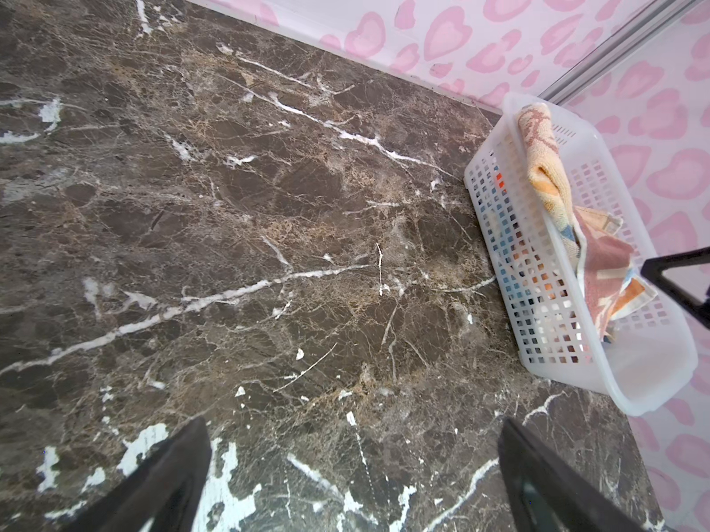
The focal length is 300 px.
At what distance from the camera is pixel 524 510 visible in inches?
3.23

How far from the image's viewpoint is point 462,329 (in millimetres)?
352

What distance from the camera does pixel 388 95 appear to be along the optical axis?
0.420m

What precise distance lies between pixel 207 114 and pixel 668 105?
2.193 feet

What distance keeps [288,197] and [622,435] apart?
0.570 metres

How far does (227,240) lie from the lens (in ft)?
0.823

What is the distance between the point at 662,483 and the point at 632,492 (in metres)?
0.146

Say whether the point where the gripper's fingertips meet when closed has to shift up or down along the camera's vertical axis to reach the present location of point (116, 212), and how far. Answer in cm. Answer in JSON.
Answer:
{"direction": "up", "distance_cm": 8.8}

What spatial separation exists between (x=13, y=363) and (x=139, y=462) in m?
0.090

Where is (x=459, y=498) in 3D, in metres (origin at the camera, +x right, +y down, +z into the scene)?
(0.100, 0.207, 0.284)

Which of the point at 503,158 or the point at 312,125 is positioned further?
the point at 503,158

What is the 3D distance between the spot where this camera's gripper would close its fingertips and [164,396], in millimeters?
168

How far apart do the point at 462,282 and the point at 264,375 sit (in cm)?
25.8

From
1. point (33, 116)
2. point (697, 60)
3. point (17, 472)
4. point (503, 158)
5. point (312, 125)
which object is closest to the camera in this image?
point (17, 472)

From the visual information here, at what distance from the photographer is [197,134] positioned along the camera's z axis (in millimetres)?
267

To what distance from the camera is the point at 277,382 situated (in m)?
0.236

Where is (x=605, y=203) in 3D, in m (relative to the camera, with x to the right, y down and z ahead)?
(0.388, -0.091, 0.467)

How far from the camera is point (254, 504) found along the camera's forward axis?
205 millimetres

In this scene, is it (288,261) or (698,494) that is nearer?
(288,261)

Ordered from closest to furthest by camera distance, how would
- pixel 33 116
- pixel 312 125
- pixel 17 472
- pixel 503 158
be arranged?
pixel 17 472 < pixel 33 116 < pixel 312 125 < pixel 503 158

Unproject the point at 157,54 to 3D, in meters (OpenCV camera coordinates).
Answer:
(-0.181, -0.182, 0.271)

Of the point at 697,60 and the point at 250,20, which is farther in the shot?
the point at 697,60

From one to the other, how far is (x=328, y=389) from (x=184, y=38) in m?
0.341

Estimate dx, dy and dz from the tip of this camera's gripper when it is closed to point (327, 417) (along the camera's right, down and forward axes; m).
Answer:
(-0.021, 0.067, 0.153)

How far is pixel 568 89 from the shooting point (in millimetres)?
569

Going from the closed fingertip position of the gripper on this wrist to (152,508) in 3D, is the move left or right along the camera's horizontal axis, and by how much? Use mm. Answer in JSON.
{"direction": "left", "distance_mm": 45}

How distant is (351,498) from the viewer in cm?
23.7
